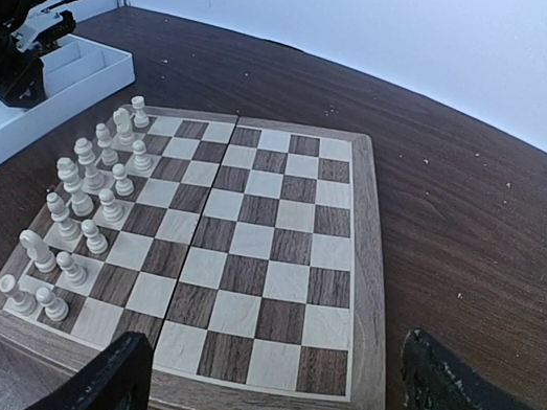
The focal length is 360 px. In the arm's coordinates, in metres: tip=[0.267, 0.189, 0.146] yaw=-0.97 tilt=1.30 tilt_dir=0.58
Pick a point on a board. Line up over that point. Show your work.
Board: at (241, 260)
Going straight down, the gripper lands: below the image
Error right in the image ≈ -0.016 m
Error up in the image ≈ 0.109 m
Image right, in the arm's axes = (cos(yaw), sin(yaw)) = (cos(-0.97), sin(-0.97)) = (0.565, -0.825)
Image up, in the arm's axes = (-sin(yaw), cos(yaw)) = (0.825, 0.565)
Move = error right × image right + error up × image up = -0.016 × (0.565, -0.825) + 0.109 × (0.825, 0.565) = (0.081, 0.075) m
New position = tip + move = (0.267, 0.189) + (0.081, 0.075) = (0.348, 0.264) m
Distance to move = √(0.081² + 0.075²) = 0.110 m
Lined up before moving (within 0.02 m)? 0.110 ≥ 0.02, so no
